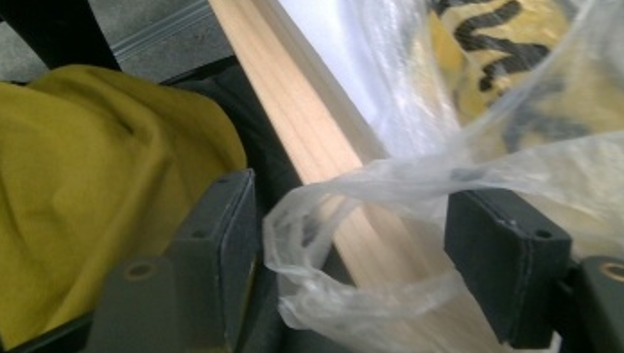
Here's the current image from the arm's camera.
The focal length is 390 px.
Which is nearer in depth, point column 99, row 260 or the plastic bag at pixel column 511, row 110?
the plastic bag at pixel column 511, row 110
Could you estimate how far point column 407, row 142 is from the camera? No need to be exact.
12 cm
Checking: how far is point column 187, row 282 from my camera right now? No need to be exact.
7 cm
